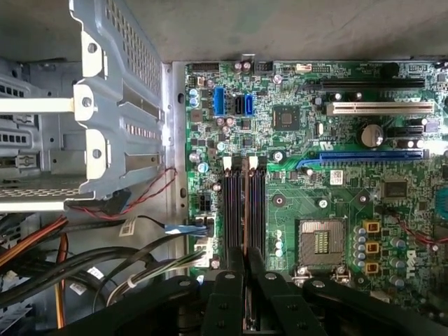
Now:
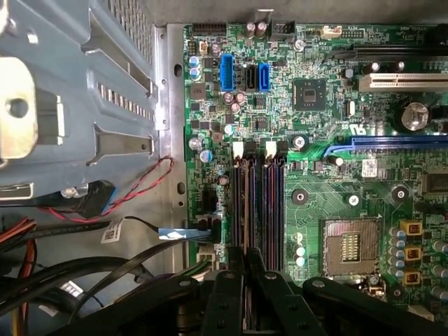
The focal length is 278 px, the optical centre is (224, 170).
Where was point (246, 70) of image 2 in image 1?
[234, 99]
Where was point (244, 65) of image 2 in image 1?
[233, 94]
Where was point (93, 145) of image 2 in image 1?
[124, 166]
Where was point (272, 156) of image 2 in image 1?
[254, 168]
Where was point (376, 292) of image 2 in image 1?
[343, 279]
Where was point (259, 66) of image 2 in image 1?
[245, 96]
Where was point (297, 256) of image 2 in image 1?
[277, 249]
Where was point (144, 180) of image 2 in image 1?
[153, 186]
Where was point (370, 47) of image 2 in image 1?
[334, 81]
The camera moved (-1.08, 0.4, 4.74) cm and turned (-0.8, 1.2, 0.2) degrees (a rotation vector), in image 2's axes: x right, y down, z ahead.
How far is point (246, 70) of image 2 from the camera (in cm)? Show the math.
Same point in image 1: (234, 99)
Lens distortion: small
Without the rotation = (234, 99) rotated by (0.8, -1.2, -0.2) degrees = (228, 95)
Disparity in y = 95 - 70 = 25 px
Pixels from centre = 95 - 170 = -75 px
Depth = (focal length × move down - pixels from centre × move ahead) / disparity = (278 × 0.4 - (-75) × 4.74) / 25 = (111.2 - (-355.5)) / 25 = 466.7 / 25 = 18.7 cm
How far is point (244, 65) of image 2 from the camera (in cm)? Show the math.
Same point in image 1: (233, 94)
Lens distortion: small
Without the rotation = (233, 94) rotated by (0.8, -1.2, -0.2) degrees = (227, 90)
Disparity in y = 90 - 65 = 25 px
Pixels from centre = 90 - 170 = -80 px
Depth = (focal length × move down - pixels from centre × move ahead) / disparity = (278 × 0.4 - (-80) × 4.74) / 25 = (111.2 - (-379.2)) / 25 = 490.4 / 25 = 19.6 cm
